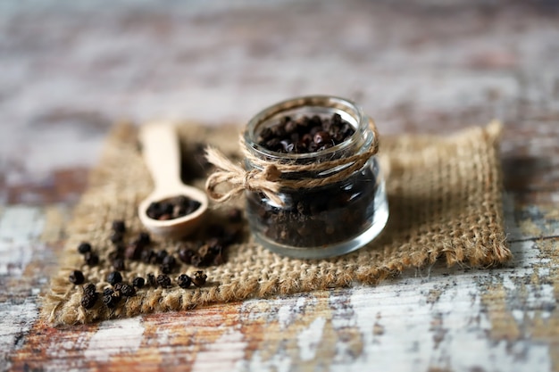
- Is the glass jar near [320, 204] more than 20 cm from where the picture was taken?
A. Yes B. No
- A. Yes
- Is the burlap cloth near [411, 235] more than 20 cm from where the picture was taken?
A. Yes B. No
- A. Yes
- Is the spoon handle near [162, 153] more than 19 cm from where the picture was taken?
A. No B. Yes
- B. Yes
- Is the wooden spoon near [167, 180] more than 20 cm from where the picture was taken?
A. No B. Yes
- B. Yes
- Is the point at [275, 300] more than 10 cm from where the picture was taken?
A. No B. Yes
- B. Yes
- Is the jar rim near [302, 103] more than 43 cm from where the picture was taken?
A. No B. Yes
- A. No
